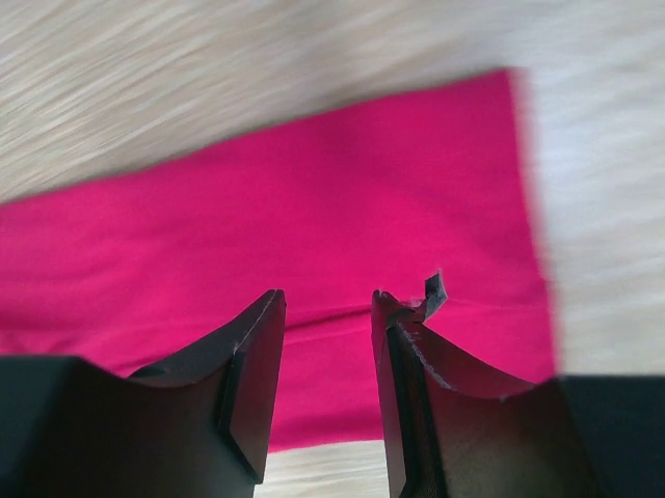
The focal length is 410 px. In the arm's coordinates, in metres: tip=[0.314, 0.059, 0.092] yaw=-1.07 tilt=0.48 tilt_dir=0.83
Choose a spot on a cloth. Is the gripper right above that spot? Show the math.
Cloth: at (328, 208)
Spot straight below the gripper: (353, 222)
Gap right in the image ≈ -0.014 m
Gap up in the image ≈ 0.008 m
Image right, in the arm's axes = (cos(yaw), sin(yaw)) = (cos(-1.07), sin(-1.07)) = (0.480, -0.877)
Image up, in the arm's axes = (-sin(yaw), cos(yaw)) = (0.877, 0.480)
Move = gap right × image right + gap up × image up = -0.014 × (0.480, -0.877) + 0.008 × (0.877, 0.480) = (0.000, 0.016) m
New position = tip + move = (0.314, 0.059) + (0.000, 0.016) = (0.314, 0.075) m
Length of the move = √(0.000² + 0.016²) = 0.016 m
Lined up (within 0.02 m)? 0.016 < 0.02, so yes
